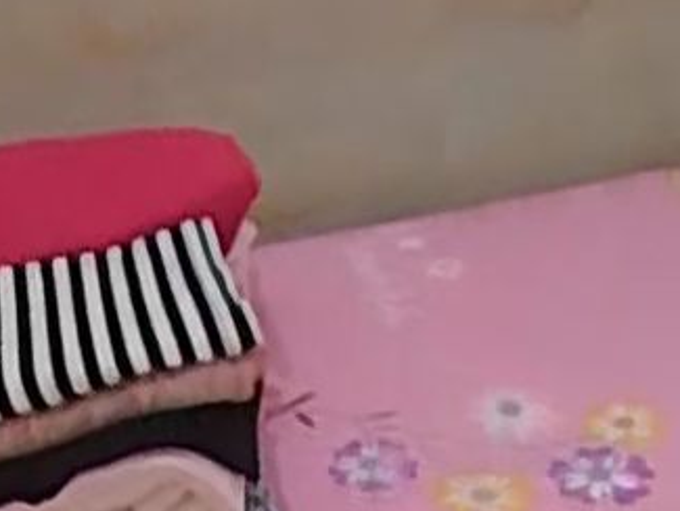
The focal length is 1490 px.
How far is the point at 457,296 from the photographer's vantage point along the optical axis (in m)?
1.304

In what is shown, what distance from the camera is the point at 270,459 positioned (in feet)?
3.542

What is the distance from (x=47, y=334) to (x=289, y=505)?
21.8cm

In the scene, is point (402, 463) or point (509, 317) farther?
point (509, 317)

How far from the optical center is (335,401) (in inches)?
43.30

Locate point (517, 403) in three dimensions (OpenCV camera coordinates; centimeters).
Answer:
(13.0, 10.8, 110.7)

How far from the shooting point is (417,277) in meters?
1.274

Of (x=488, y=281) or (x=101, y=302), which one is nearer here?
(x=101, y=302)

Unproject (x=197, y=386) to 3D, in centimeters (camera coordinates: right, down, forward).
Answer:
(-8.8, 8.1, 92.4)

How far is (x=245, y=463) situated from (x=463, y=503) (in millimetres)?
186

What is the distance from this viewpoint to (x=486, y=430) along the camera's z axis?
1.105 m

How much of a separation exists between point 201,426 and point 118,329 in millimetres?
86

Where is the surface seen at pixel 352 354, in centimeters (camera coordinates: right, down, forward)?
(0.9, 7.2, 109.3)

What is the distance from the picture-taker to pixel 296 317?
3.611 feet

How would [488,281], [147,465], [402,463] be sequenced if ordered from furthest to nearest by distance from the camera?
[488,281]
[402,463]
[147,465]

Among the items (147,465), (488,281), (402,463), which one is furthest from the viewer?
(488,281)

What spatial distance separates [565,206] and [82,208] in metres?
0.456

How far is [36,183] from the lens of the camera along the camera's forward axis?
1056 millimetres

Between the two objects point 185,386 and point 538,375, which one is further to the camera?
point 538,375

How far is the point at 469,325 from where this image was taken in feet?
4.295

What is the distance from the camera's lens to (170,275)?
0.950m

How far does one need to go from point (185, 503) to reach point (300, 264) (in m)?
0.337

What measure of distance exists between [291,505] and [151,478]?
0.177m
